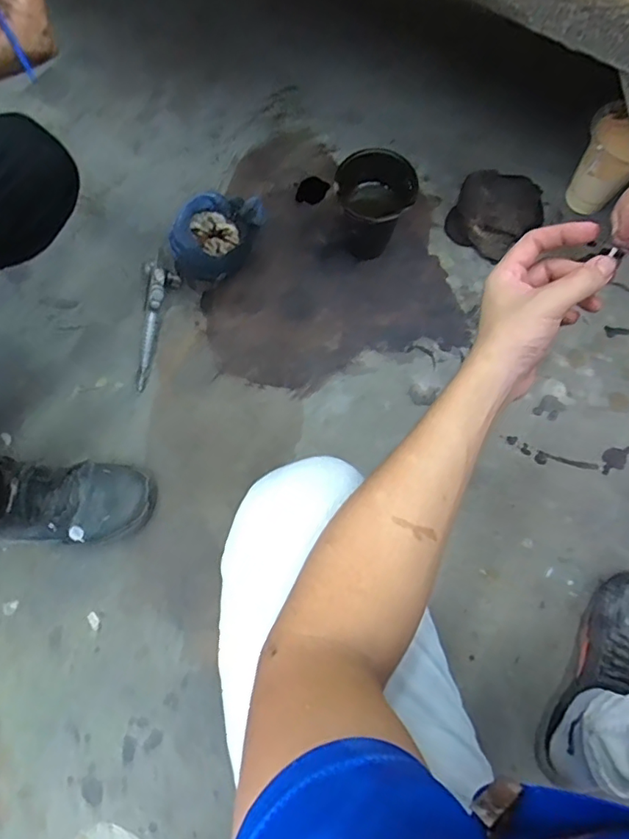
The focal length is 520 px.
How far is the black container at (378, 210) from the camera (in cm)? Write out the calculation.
Endpoints: (374, 148), (374, 258)
Actual size ≈ 16.4 cm
Size in pixels = 258 - 148 = 110 px
Distance = focal length * actual size / size in pixels = 520 * 16.4 / 110 = 77.5 cm
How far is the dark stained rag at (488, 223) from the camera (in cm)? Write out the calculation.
Endpoints: (522, 176), (482, 258)
Actual size ≈ 14.5 cm
Size in pixels = sqrt((522 - 482)^2 + (258 - 176)^2) = 91 px
Distance = focal length * actual size / size in pixels = 520 * 14.5 / 91 = 82.9 cm
